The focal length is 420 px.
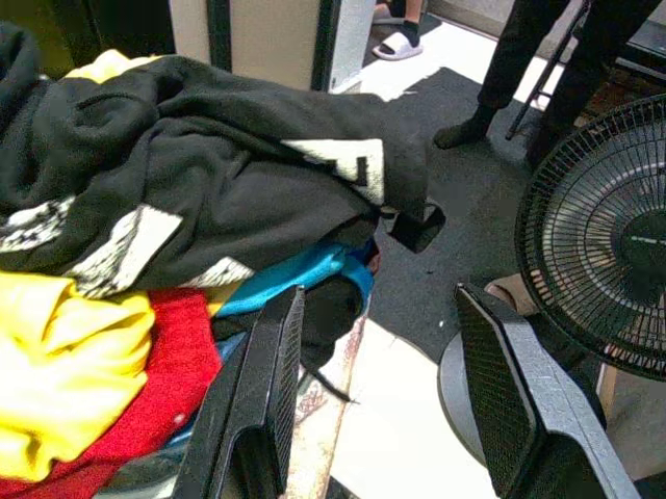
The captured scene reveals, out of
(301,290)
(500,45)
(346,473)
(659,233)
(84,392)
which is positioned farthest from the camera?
(500,45)

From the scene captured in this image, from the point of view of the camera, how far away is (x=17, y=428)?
0.632 feet

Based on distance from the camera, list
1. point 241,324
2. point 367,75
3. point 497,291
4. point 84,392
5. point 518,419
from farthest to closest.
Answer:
point 367,75 → point 497,291 → point 241,324 → point 84,392 → point 518,419

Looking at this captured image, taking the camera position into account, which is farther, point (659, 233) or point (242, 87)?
point (659, 233)

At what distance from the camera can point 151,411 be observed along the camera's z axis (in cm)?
22.1

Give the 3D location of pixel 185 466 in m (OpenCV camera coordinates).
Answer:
(-0.022, 0.033, 0.062)

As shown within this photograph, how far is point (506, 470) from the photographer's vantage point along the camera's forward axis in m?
0.078

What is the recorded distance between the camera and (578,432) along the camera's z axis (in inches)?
2.53

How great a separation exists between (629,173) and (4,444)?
0.636 meters

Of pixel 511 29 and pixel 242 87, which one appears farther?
pixel 511 29

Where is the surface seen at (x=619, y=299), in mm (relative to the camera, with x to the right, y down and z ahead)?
(378, 69, 545)

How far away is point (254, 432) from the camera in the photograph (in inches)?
2.63

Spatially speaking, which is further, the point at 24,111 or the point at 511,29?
the point at 511,29

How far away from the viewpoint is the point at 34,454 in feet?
0.639

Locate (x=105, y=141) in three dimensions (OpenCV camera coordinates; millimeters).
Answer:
(-117, -54, 214)

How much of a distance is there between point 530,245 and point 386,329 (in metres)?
0.388

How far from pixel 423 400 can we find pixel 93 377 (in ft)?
2.348

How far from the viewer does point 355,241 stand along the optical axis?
27.4 cm

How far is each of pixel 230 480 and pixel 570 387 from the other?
0.191ft

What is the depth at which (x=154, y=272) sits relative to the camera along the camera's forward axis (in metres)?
0.226

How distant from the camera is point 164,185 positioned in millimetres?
228

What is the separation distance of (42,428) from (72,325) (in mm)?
48

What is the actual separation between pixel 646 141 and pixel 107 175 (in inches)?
22.75
